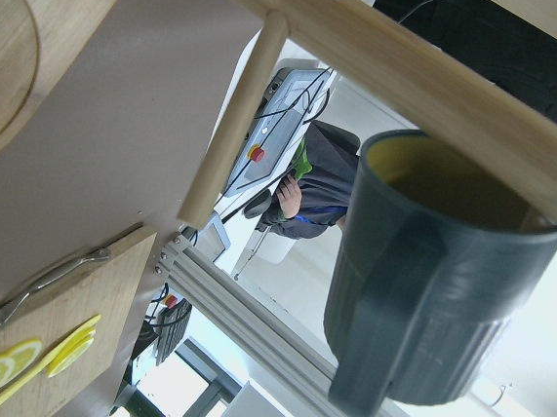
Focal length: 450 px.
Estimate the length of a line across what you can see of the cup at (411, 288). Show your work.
Physical size ~ 6.9 cm
Edges: (341, 243), (494, 342)
Apparent size = sqrt((494 - 341)**2 + (342 - 243)**2) = 182 px
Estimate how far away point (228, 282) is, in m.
0.570
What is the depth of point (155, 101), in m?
0.364
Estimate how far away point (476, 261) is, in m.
0.147
